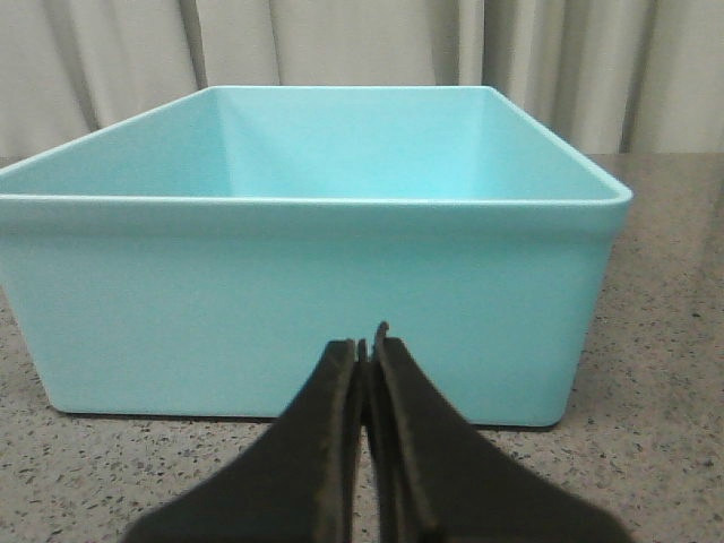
Query: Please tell me whether the spot at pixel (x=637, y=304) or the spot at pixel (x=395, y=358) is farther from the camera.
Result: spot at pixel (x=637, y=304)
Query: Please tell me whether the spot at pixel (x=104, y=180) or the spot at pixel (x=317, y=97) is farther from the camera.
Result: spot at pixel (x=317, y=97)
Query: What depth would a depth sensor at the camera report for the spot at pixel (x=509, y=402)? Use metres. Digits only.
Result: 0.224
Query: What depth does the camera see the spot at pixel (x=508, y=277) at? Use metres. Digits only.
Result: 0.196
Query: Quick one: depth of the spot at pixel (x=122, y=358)? Use metres. Digits only.
Result: 0.221
Query: distance from the spot at pixel (x=122, y=358) to the spot at pixel (x=104, y=180)? Use metres. Digits only.
Result: 0.116
